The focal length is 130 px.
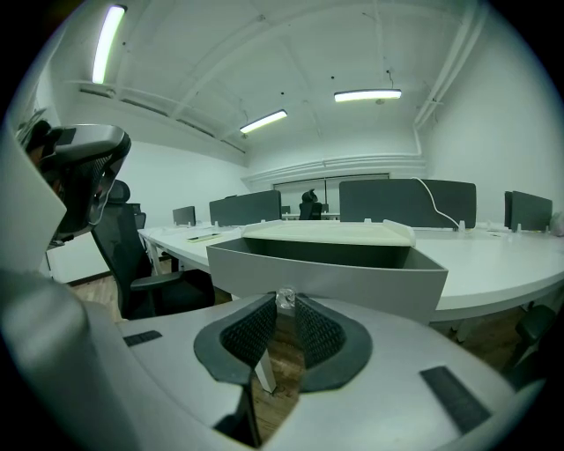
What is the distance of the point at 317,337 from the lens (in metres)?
0.072

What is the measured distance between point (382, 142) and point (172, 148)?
5.012 meters

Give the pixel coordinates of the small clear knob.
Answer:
(285, 299)

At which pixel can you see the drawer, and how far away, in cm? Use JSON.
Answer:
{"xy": [352, 273], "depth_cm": 9.5}

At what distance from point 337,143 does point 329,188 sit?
129.9 cm

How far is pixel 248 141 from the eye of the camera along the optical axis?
3969mm

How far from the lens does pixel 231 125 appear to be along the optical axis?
2915mm

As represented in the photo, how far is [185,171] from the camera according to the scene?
265.0 cm

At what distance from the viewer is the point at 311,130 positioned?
10.656 ft

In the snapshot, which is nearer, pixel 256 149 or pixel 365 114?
pixel 365 114

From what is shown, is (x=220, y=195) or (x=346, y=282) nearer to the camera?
(x=346, y=282)

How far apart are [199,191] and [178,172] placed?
2.324 feet

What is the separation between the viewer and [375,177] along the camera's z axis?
10.126 feet

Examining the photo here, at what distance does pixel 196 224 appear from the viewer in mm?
1495

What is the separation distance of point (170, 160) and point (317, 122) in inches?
146.98

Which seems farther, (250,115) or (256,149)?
(256,149)

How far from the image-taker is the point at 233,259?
0.134 meters

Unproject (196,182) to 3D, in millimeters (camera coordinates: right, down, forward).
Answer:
(-2251, -1112, 2915)

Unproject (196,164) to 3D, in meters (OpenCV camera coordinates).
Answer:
(-2.298, -1.615, 2.880)
